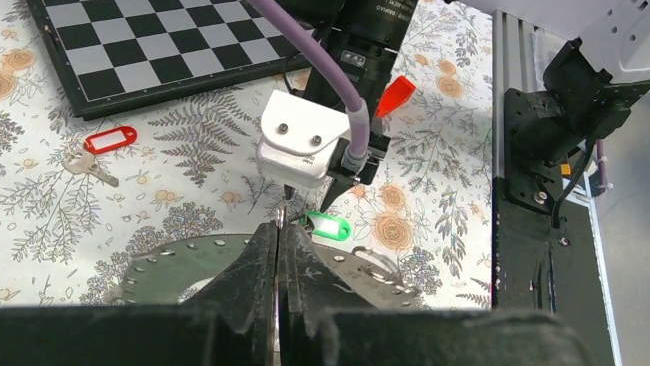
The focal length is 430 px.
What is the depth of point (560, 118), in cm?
47.9
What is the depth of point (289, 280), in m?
0.092
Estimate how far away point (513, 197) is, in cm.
48.2
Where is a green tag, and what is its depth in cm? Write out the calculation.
Position in the image: (330, 226)
Edges: (309, 221), (350, 232)
Span in pixels = √((350 − 309)² + (232 − 221)²) = 42 px
Actual span ≈ 4.1 cm
Distance from the camera = focal length × actual span / span in pixels = 430 × 4.1 / 42 = 42.0 cm
